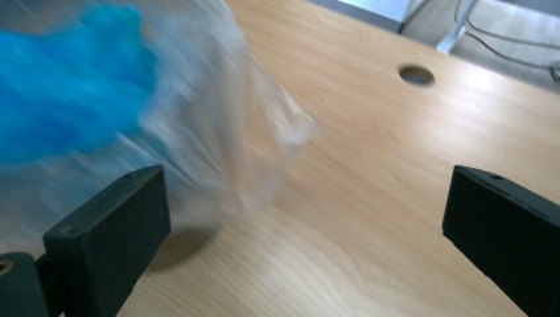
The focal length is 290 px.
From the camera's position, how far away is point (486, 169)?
30.4 centimetres

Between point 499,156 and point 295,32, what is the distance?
0.326 metres

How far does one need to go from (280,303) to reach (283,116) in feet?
0.656

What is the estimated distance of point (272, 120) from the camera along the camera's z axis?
1.100 feet

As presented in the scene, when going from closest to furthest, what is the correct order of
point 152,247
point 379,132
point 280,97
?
point 152,247 → point 379,132 → point 280,97

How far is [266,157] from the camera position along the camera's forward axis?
302mm

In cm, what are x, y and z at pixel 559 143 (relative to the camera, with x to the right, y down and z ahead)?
(32.4, -1.8, 33.0)

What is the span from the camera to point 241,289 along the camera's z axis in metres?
0.224

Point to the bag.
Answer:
[218,112]

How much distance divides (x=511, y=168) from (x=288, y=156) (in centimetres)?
24.1

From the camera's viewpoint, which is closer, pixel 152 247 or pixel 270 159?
pixel 152 247

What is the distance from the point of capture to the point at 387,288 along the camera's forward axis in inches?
8.99

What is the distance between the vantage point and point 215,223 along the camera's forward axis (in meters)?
0.256

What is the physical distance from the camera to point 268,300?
0.221 meters

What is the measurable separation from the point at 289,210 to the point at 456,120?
240 mm

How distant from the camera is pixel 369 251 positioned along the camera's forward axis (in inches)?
9.70

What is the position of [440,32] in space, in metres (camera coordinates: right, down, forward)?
(0.938, -0.736, 1.649)

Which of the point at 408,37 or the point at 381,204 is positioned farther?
the point at 408,37
